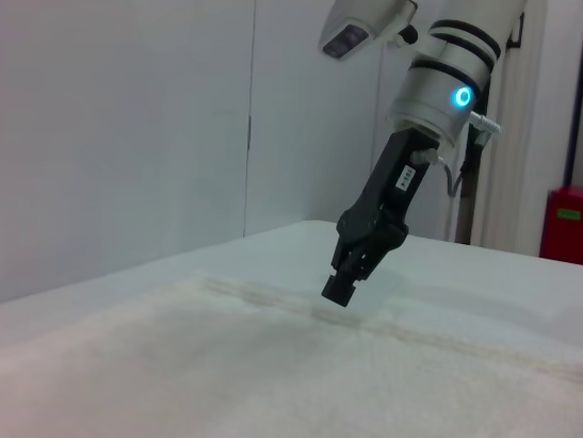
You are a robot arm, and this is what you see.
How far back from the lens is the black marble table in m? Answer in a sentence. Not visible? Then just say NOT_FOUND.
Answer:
NOT_FOUND
